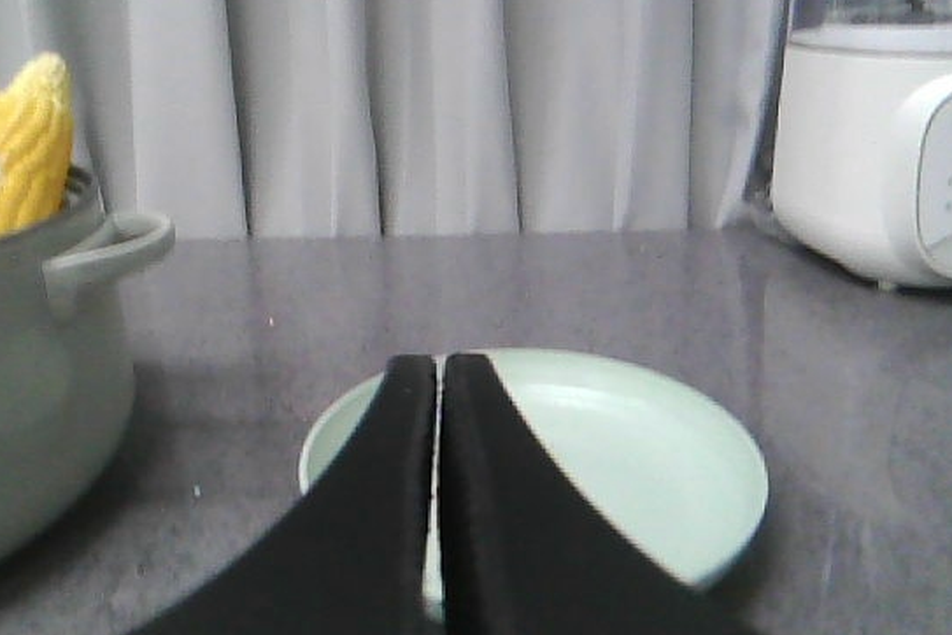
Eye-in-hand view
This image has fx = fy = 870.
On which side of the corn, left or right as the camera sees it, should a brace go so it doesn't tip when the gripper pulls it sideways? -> Right.
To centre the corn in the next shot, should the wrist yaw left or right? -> Left.
